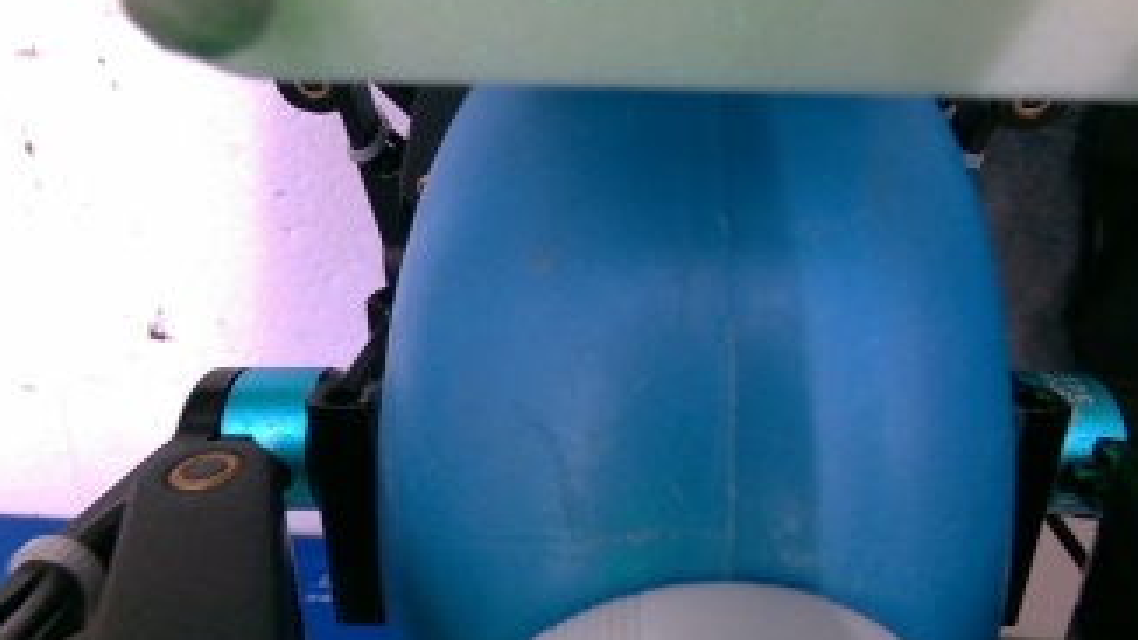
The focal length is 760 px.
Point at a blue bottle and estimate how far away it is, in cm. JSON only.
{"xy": [695, 382], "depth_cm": 6.3}
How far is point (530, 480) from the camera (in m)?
0.06
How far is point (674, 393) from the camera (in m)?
0.06
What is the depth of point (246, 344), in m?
0.29
